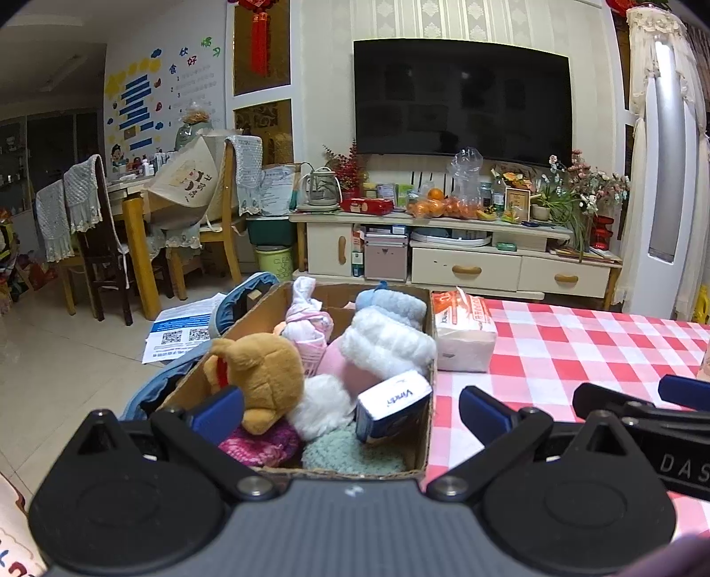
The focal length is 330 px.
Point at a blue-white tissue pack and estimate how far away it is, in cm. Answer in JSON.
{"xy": [392, 404], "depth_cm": 20.8}
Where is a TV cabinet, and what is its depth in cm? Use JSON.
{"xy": [443, 262], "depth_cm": 144.4}
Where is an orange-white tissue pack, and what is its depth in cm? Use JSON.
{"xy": [463, 330], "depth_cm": 38.5}
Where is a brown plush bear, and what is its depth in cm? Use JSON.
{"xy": [261, 377], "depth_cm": 21.1}
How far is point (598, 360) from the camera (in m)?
0.40
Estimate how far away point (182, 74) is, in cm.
154.7
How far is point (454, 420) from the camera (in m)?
0.33
